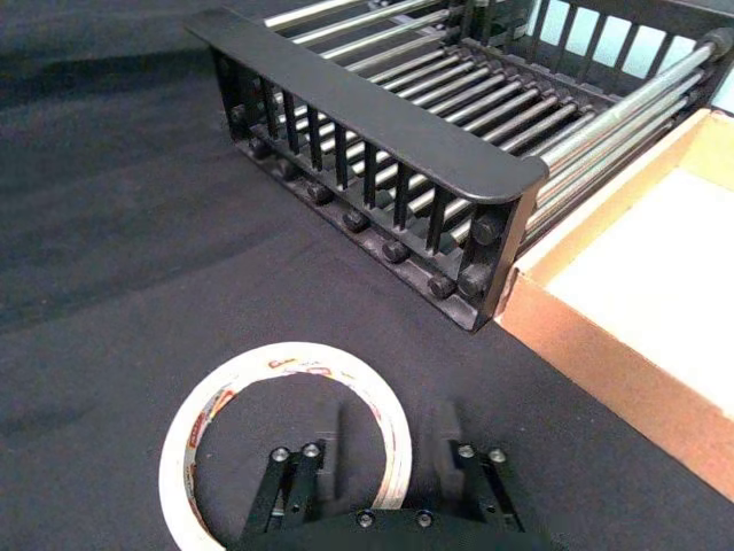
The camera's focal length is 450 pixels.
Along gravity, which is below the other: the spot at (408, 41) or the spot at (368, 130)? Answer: spot at (408, 41)
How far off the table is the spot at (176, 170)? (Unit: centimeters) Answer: 0.0
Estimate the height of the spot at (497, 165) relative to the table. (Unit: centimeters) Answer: 8.7
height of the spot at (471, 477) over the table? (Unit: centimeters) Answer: 3.8
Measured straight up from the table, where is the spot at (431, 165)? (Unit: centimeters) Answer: 8.7
